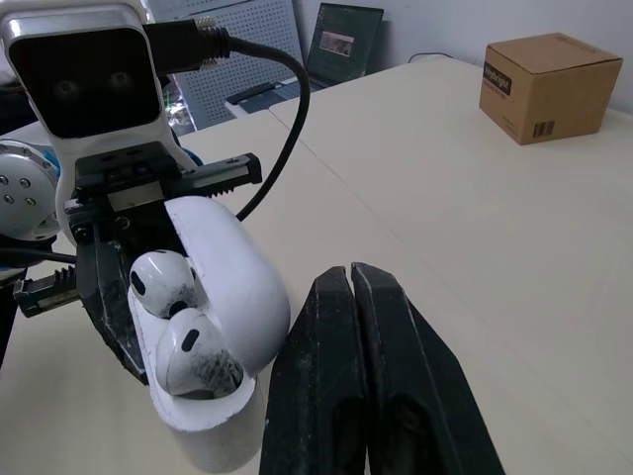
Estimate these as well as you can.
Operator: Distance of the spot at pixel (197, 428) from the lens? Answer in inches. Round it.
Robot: The camera sees the spot at pixel (197, 428) at a depth of 3 in.
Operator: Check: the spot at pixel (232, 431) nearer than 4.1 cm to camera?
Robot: no
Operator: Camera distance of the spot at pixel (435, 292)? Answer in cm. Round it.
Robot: In camera coordinates, the spot at pixel (435, 292) has a depth of 34 cm.
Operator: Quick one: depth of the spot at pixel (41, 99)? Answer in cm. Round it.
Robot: In this image, the depth of the spot at pixel (41, 99) is roughly 12 cm.
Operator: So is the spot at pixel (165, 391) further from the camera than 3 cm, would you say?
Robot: yes
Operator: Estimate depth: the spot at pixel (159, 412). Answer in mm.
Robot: The spot at pixel (159, 412) lies at roughly 70 mm from the camera.
